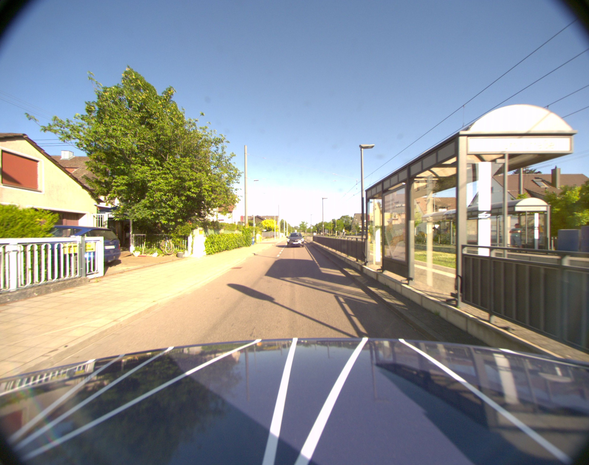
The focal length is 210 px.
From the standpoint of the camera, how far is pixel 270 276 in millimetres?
8147

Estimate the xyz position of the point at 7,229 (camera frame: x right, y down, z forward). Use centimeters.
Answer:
(-600, -11, 431)

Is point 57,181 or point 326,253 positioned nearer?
point 57,181

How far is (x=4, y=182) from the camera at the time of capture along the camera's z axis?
784 centimetres

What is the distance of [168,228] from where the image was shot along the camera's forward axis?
443 inches

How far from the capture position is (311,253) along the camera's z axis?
15741 mm

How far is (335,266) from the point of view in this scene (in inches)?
370

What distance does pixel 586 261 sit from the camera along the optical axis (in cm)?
884

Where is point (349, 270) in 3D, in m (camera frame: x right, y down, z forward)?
(2.16, 1.43, 8.33)

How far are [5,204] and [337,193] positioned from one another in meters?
20.9

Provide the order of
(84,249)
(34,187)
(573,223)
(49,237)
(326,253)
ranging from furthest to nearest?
(573,223) → (326,253) → (34,187) → (84,249) → (49,237)

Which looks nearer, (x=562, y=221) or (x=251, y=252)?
(x=251, y=252)

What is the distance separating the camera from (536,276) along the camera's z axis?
6.65 meters

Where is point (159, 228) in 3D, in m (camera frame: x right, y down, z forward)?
(-7.48, -0.36, 11.37)

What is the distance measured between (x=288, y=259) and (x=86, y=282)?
905cm

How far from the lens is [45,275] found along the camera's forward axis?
4795 mm

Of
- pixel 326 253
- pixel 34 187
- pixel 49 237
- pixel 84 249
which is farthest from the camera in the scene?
pixel 326 253

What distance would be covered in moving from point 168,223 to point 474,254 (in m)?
18.1

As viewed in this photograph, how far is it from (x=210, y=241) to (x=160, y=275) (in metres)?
5.58

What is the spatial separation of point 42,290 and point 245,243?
16.7 metres

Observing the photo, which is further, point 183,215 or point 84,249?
point 183,215

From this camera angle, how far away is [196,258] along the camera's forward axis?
1165cm

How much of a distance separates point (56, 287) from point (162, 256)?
6.61 m
